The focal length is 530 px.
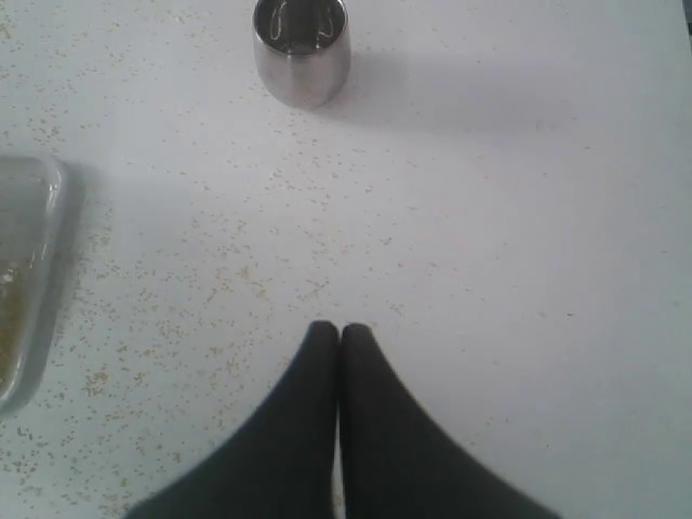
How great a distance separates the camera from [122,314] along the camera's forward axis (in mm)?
396

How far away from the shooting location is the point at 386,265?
410mm

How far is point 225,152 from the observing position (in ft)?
1.46

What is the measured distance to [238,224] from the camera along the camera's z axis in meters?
0.42

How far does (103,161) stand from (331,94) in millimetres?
195

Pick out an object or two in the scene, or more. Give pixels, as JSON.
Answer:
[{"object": "cup", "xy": [302, 49]}]

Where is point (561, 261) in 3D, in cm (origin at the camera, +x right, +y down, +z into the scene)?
(16.7, 1.8, 41.3)

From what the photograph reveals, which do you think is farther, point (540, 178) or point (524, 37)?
point (524, 37)

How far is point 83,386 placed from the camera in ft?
1.24

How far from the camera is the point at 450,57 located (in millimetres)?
480

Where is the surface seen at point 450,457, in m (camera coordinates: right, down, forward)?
(0.014, 0.029, 0.072)

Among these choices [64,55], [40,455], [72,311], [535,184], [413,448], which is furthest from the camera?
[64,55]

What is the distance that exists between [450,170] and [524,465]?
8.89 inches

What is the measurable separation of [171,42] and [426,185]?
26.4 cm

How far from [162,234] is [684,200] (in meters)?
0.42

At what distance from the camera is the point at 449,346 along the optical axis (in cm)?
38.9

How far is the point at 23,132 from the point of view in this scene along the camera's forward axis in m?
0.45

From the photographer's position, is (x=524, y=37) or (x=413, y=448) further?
(x=524, y=37)
